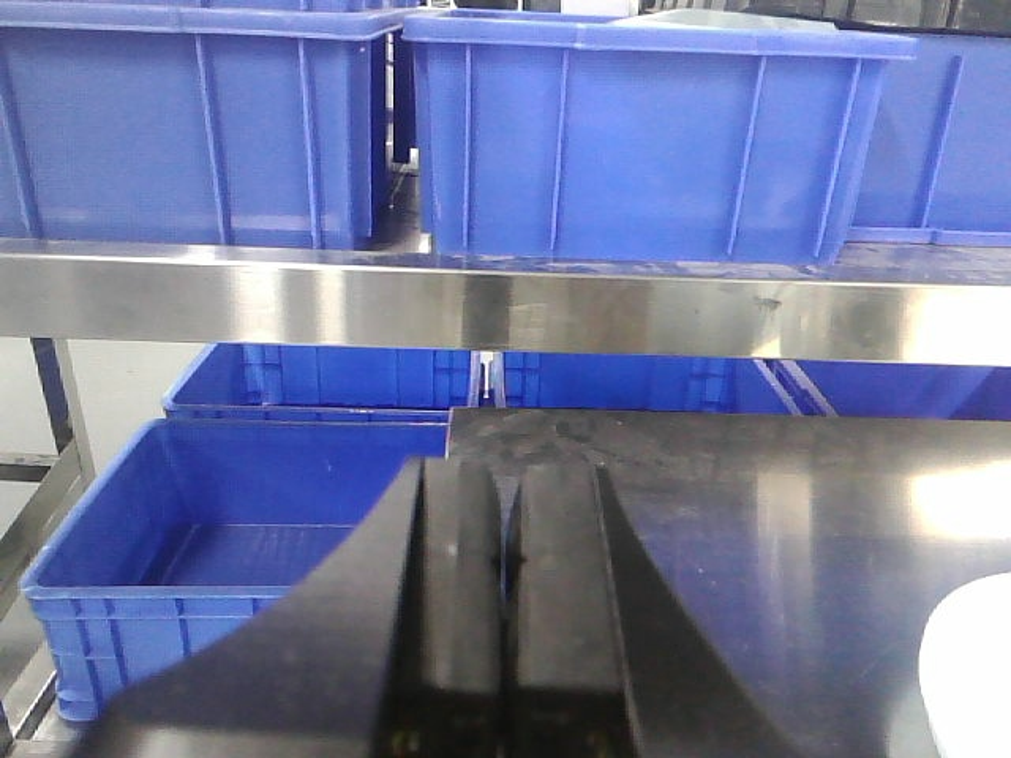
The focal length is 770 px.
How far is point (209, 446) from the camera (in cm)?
101.7
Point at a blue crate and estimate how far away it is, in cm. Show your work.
Pixel: (580, 138)
Edge pixels: (419, 130), (864, 150)
Span in the image = √((864 − 419)² + (150 − 130)²) = 445 px
Physical span ≈ 32.1 cm
Depth = focal length × physical span ÷ span in the image = 770 × 32.1 ÷ 445 = 55.5 cm
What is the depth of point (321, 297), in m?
0.530
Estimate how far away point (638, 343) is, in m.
0.542
